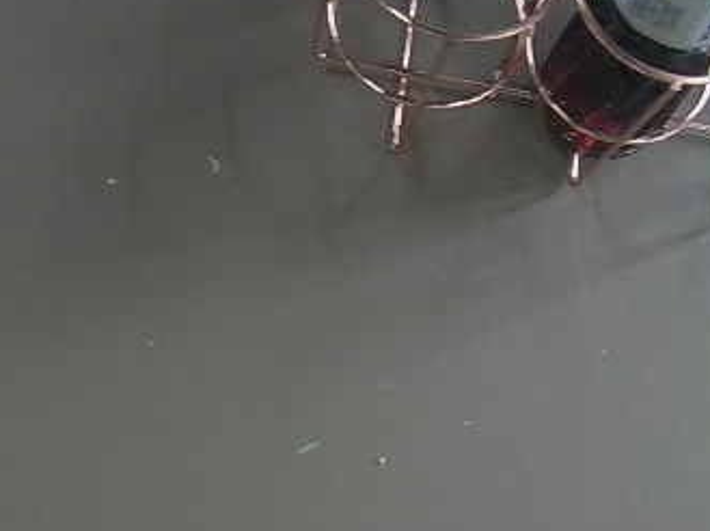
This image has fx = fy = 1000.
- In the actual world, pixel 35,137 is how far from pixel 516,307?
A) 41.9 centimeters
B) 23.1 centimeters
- B
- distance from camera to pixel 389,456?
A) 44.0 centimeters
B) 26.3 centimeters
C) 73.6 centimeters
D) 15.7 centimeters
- A
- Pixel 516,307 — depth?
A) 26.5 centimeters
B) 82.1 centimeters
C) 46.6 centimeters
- C
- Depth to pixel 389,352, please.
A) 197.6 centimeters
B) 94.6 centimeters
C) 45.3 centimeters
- C
